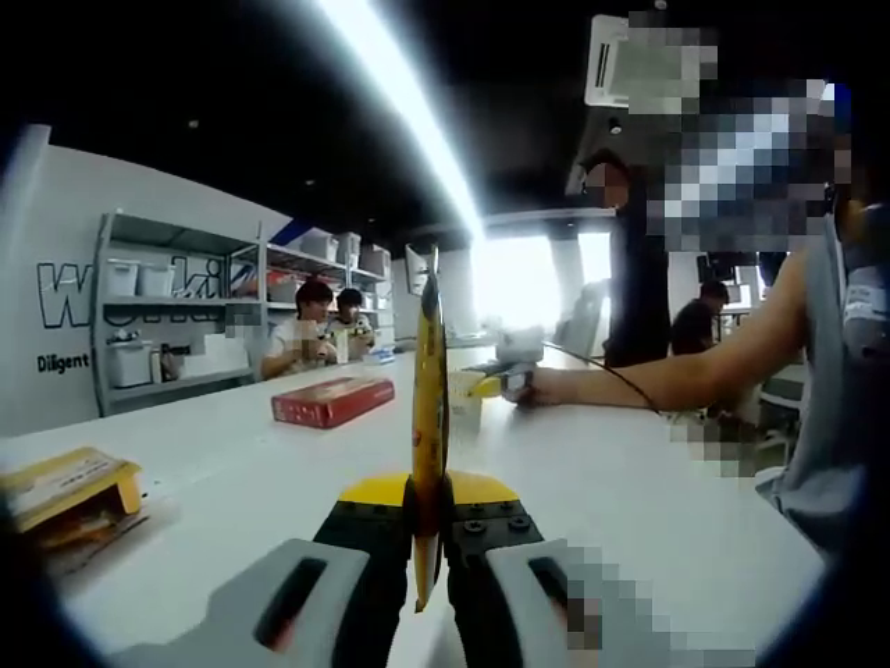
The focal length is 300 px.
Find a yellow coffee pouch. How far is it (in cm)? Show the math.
Pixel: (429, 418)
Endpoints: (411, 438), (446, 438)
Span in the image = 446 - 411 = 35 px
Real span: about 1.2 cm
Distance from the camera = focal length * real span / span in the image = 300 * 1.2 / 35 = 10.3 cm
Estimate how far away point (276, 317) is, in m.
2.87
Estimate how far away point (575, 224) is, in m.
4.64
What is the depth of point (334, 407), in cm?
49.0
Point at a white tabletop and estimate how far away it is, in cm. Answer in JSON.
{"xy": [249, 479], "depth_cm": 26.7}
